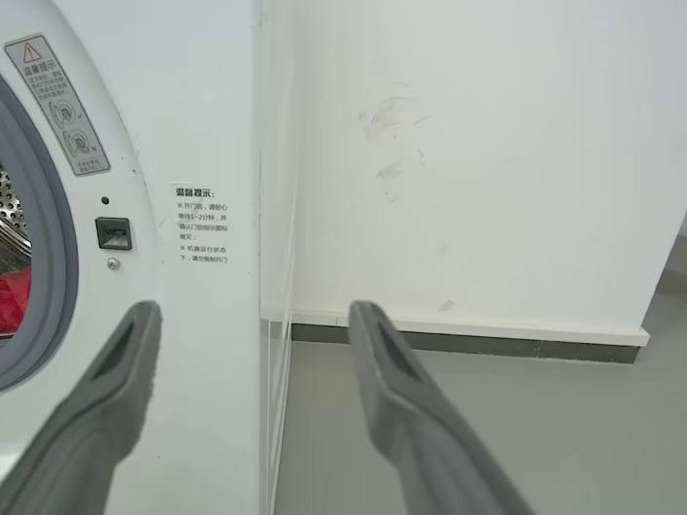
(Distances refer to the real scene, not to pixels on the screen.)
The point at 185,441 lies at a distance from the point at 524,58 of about 74.3 centimetres.
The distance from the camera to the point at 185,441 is 35.3 centimetres.
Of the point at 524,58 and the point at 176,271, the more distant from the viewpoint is the point at 524,58.
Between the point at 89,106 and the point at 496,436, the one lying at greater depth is the point at 496,436.
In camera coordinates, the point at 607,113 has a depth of 83.7 centimetres.
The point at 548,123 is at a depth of 84.4 centimetres.
